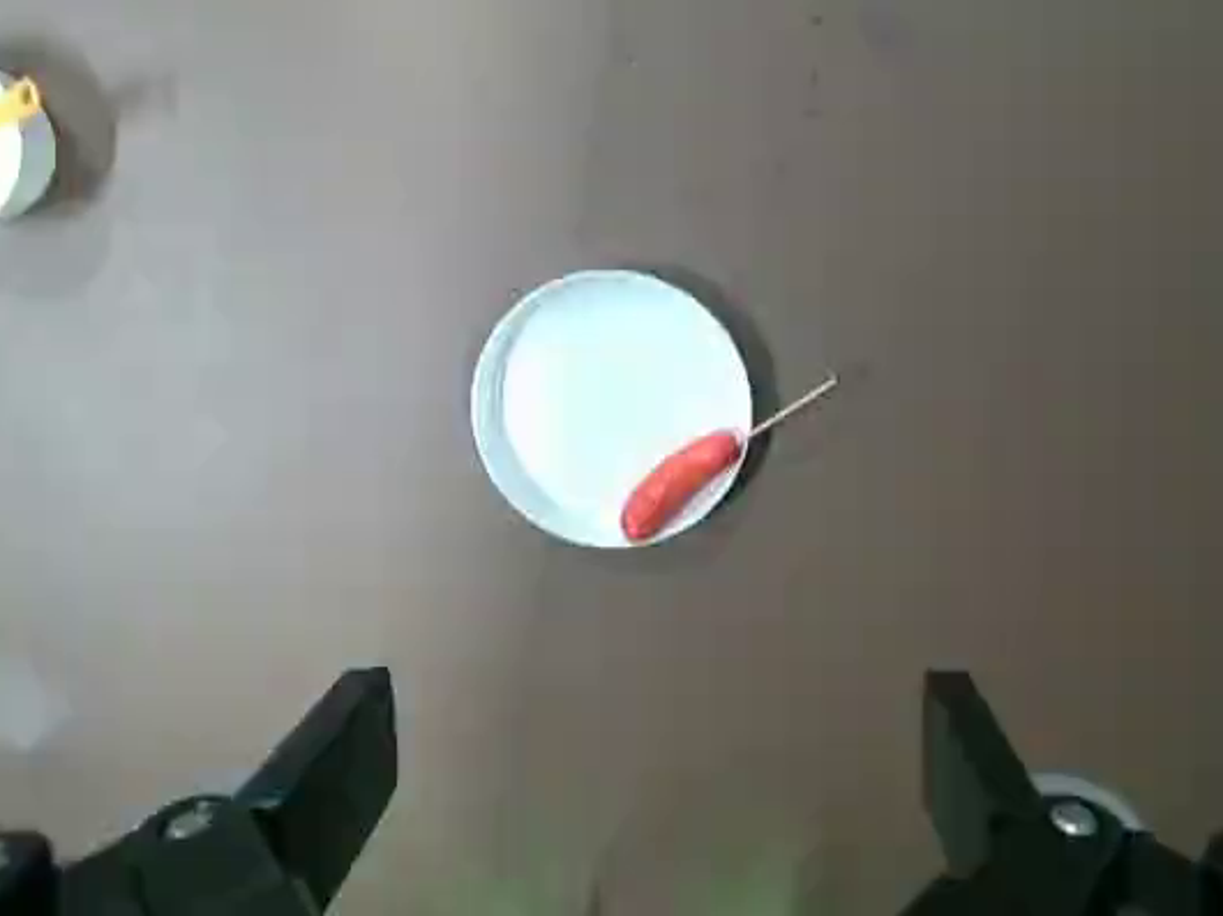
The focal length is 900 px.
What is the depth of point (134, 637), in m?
0.635
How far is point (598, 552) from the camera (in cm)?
61.2
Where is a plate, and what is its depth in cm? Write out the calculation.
Position in the image: (610, 368)
Edge pixels: (506, 497), (695, 300)
Size in the image = √((695 − 506)² + (497 − 300)²) = 273 px
Real size ≈ 18.1 cm
Distance = focal length × real size / size in the image = 900 × 18.1 / 273 = 59.7 cm
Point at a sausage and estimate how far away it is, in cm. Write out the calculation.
Position in the image: (707, 455)
Edge pixels: (623, 529), (734, 431)
Size in the image = √((734 − 623)² + (529 − 431)²) = 148 px
Real size ≈ 9.6 cm
Distance = focal length × real size / size in the image = 900 × 9.6 / 148 = 58.4 cm
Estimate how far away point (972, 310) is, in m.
0.578
